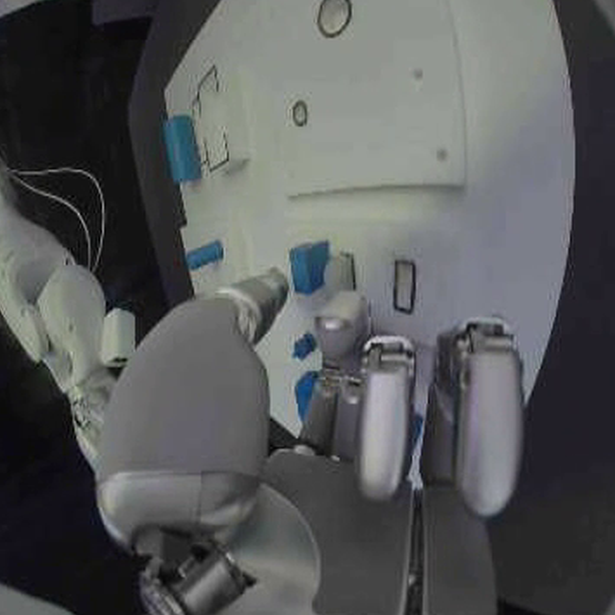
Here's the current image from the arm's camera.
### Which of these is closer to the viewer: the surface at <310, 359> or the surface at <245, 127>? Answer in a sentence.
Between the surface at <310, 359> and the surface at <245, 127>, the one that comes first in depth is the surface at <245, 127>.

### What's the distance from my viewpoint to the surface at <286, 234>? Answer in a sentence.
The distance between the lens and the surface at <286, 234> is 168 mm.

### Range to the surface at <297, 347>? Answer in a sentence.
The camera is separated from the surface at <297, 347> by 190 mm.

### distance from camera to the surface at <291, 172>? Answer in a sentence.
The range from the camera to the surface at <291, 172> is 142 mm.

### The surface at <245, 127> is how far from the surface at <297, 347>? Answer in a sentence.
Measured in 3D, the distance from the surface at <297, 347> to the surface at <245, 127> is 144 mm.

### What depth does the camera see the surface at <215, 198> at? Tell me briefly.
The surface at <215, 198> sits 217 mm from the camera.

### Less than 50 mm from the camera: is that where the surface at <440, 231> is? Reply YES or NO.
NO.

